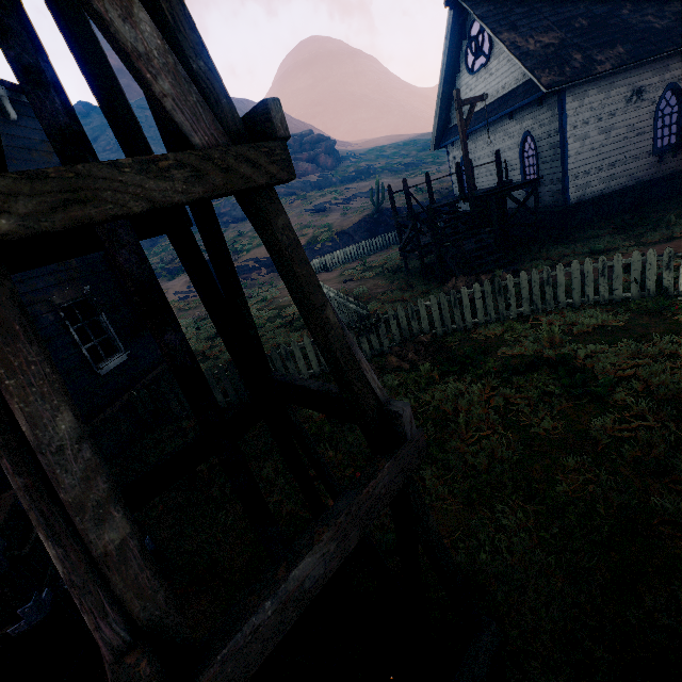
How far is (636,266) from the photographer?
263 inches

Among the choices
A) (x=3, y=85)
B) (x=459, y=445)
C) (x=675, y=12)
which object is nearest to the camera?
(x=459, y=445)

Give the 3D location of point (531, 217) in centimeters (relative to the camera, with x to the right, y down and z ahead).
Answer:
(867, -561, 1555)

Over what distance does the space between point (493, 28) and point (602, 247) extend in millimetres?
9837

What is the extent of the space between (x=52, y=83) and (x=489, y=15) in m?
18.3

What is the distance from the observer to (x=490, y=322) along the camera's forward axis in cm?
788

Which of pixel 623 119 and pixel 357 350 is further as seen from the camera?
pixel 623 119

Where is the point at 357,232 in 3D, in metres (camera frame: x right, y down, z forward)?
(1.20, -7.87, 24.80)

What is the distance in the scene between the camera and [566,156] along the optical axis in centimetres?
1251

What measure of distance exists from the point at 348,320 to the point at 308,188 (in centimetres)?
3755

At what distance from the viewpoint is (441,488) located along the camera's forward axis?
4.11 meters

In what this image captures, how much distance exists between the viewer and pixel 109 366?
720 cm

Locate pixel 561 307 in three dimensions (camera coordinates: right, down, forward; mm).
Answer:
(4865, -742, 7539)

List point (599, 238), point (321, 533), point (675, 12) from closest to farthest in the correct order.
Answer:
point (321, 533) → point (599, 238) → point (675, 12)

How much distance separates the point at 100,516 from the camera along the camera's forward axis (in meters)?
0.94

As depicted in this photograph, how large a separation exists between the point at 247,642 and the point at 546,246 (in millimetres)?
13960

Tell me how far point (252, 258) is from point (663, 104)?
1149 inches

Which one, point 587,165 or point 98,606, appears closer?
point 98,606

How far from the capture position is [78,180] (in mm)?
862

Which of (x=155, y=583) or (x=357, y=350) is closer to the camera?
(x=155, y=583)

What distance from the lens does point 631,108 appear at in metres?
12.2

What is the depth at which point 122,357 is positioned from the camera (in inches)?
298

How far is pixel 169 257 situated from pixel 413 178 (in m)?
26.7
